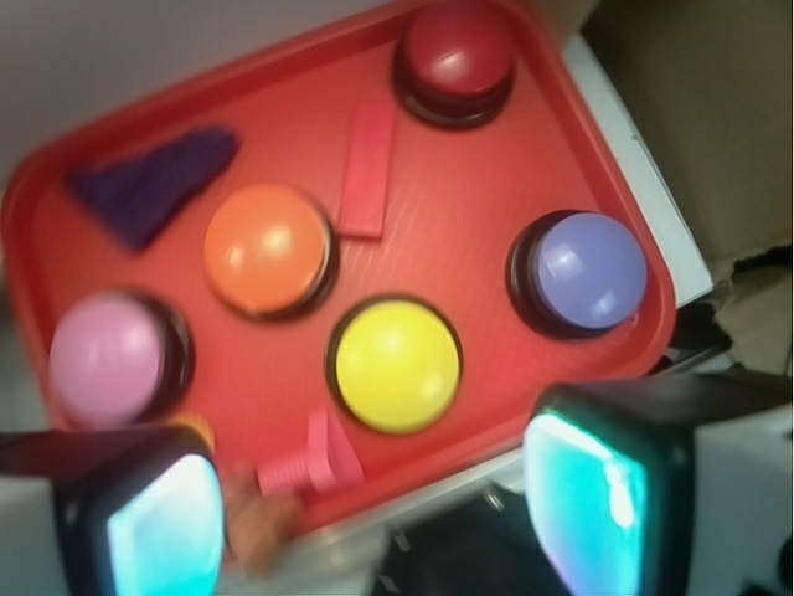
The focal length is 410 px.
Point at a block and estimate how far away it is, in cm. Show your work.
Location: (367, 167)
Opposite edges: (347, 164), (389, 169)
Apparent size = sqrt((389 - 347)**2 + (169 - 164)**2) = 42 px
Physical size ~ 2.8 cm
Depth = focal length * physical size / apparent size = 410 * 2.8 / 42 = 27.3 cm
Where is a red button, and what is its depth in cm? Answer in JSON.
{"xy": [455, 56], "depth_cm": 25.4}
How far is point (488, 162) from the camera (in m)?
0.283
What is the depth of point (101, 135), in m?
0.274
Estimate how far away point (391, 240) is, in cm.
27.6
